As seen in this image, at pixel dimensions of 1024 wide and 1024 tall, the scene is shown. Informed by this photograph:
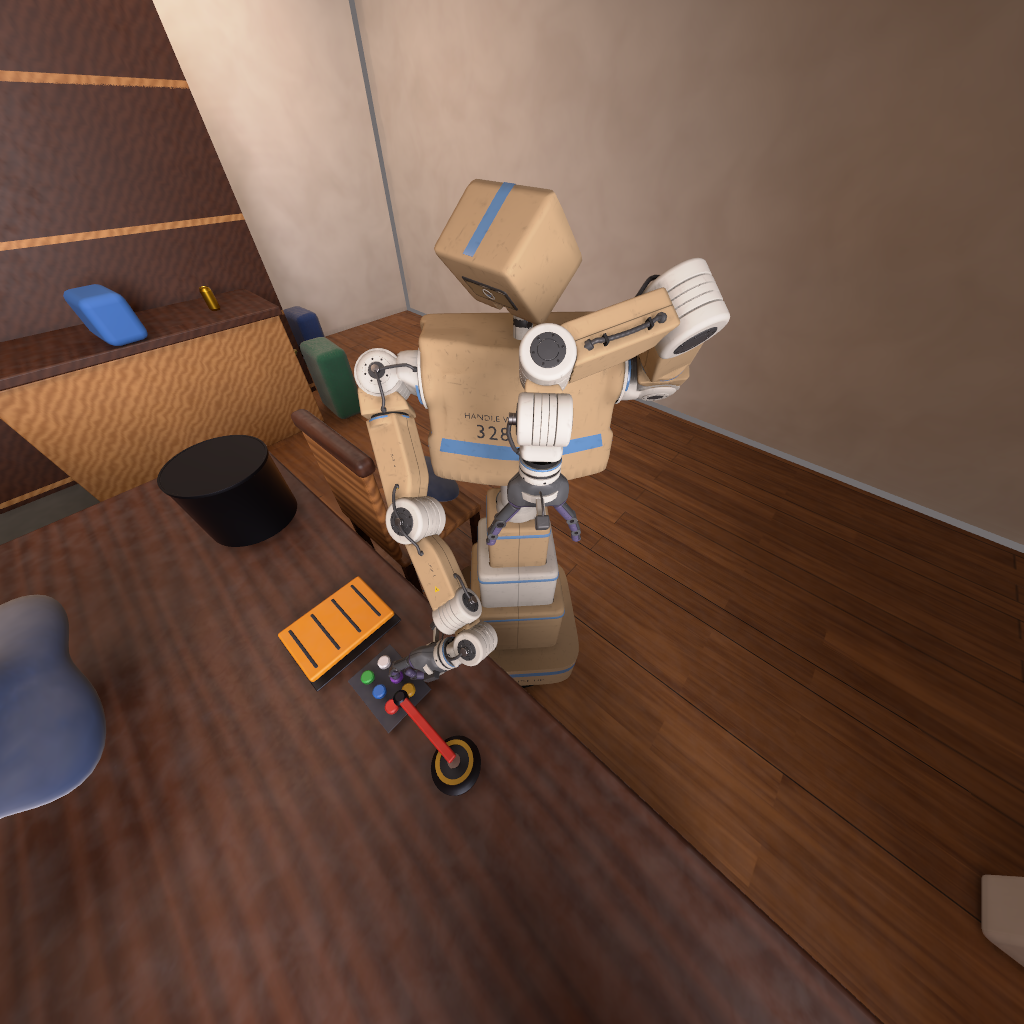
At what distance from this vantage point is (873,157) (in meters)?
1.693

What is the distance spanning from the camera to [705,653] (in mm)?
1634

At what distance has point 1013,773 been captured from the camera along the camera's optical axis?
1341 millimetres

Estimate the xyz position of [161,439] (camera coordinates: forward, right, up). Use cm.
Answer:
(214.6, -208.3, 43.1)

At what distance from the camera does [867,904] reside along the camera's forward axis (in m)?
1.113

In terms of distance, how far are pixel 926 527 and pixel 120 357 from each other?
14.990ft

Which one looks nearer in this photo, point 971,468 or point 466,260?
point 466,260

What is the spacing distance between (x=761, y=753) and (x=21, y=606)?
2.146m

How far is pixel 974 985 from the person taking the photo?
101.0 centimetres

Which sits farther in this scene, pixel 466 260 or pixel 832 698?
pixel 832 698

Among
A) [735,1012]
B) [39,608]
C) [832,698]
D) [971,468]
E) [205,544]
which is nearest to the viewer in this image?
[735,1012]

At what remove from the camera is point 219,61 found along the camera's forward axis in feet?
8.343

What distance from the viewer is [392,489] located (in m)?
0.711

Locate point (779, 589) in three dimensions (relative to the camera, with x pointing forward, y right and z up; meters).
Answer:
(1.860, 1.378, -0.399)

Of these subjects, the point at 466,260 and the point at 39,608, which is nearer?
the point at 466,260

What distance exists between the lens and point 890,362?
2.024 m

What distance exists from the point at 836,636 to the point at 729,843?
3.509 ft

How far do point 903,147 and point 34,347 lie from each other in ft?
13.947

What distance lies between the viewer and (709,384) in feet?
8.917

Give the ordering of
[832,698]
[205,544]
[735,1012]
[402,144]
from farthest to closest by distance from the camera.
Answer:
[402,144]
[832,698]
[205,544]
[735,1012]

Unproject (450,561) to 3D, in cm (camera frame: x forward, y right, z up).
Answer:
(71.2, -12.1, -9.8)

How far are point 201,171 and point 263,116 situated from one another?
4.491ft

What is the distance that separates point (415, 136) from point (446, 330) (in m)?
3.964
